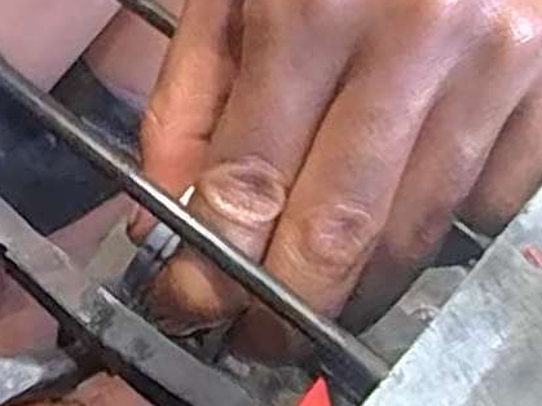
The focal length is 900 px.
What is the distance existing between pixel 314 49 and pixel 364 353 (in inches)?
2.35

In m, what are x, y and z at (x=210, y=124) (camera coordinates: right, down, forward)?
(-0.014, -0.018, 0.210)

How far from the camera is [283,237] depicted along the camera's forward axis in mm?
188

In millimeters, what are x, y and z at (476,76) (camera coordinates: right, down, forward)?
(41, -25, 183)

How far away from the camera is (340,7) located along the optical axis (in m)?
0.172

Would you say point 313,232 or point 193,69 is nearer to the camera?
point 313,232

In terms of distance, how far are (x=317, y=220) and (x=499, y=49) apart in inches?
1.96

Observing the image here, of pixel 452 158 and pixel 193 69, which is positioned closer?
pixel 452 158

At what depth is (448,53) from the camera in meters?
0.179

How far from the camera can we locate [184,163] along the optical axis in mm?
209

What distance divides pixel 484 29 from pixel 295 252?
58mm

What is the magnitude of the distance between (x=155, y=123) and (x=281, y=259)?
48 millimetres

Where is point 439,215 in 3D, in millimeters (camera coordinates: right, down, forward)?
(36, 3, 196)

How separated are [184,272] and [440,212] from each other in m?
0.056

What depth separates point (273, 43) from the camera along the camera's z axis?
0.178 metres

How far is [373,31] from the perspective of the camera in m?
0.172

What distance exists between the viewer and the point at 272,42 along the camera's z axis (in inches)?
7.02

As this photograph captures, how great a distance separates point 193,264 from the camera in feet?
0.619

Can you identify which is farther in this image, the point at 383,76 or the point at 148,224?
the point at 148,224

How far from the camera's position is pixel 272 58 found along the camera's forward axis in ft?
0.588
